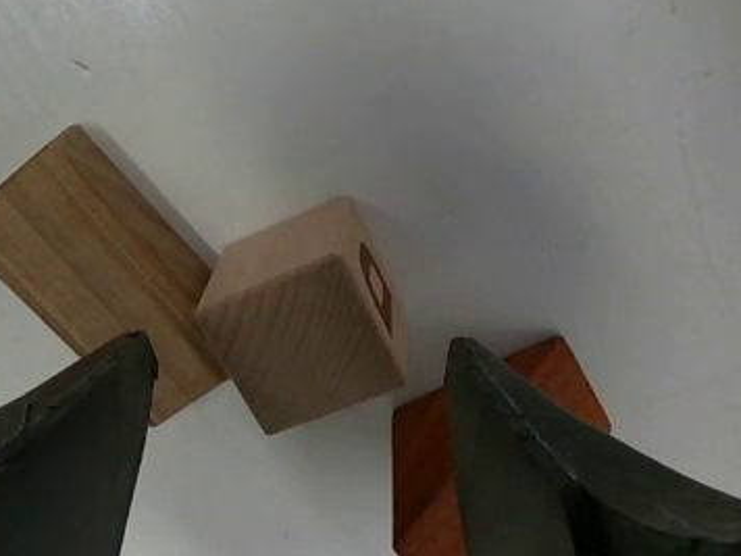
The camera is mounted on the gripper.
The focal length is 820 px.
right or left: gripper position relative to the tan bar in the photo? right
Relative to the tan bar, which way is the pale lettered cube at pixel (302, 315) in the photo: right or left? right
